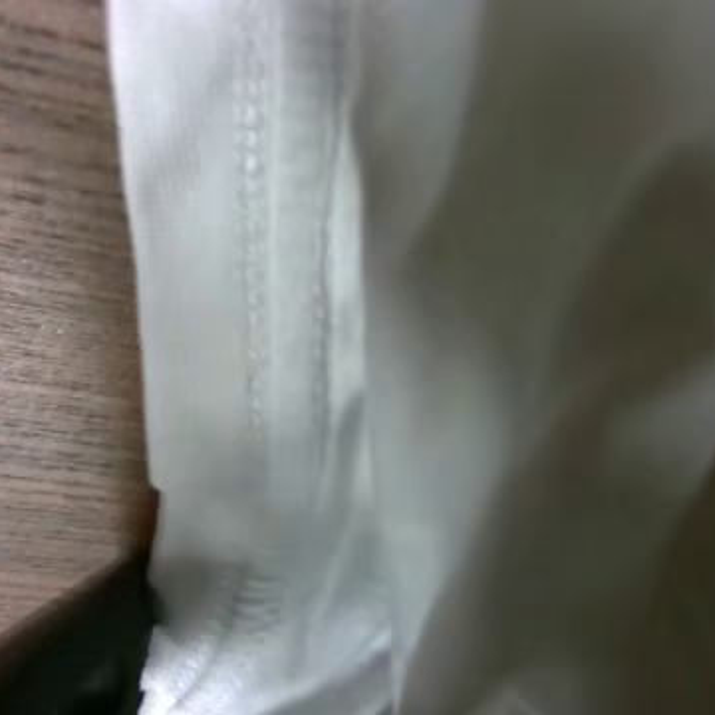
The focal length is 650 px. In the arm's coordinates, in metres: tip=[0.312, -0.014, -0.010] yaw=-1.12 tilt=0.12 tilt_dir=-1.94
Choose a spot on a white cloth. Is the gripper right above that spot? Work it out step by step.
White cloth: pixel (582, 249)
Where the gripper would land: (384, 566)
Offset right in the picture: about 0.024 m
Offset up in the picture: about 0.050 m
Picture right, in the arm's axes = (cos(yaw), sin(yaw)) = (cos(-1.12), sin(-1.12)) = (0.436, -0.900)
Picture up, in the arm's axes = (-sin(yaw), cos(yaw)) = (0.900, 0.436)
Move = offset right * picture right + offset up * picture up = 0.024 * (0.436, -0.900) + 0.050 * (0.900, 0.436) = (0.055, 0.000) m
Target = tip + move = (0.312, -0.014) + (0.055, 0.000) = (0.367, -0.014) m
Length of the move = sqrt(0.055^2 + 0.000^2) = 0.055 m
Lined up (within 0.02 m)? 0.055 >= 0.02, so no
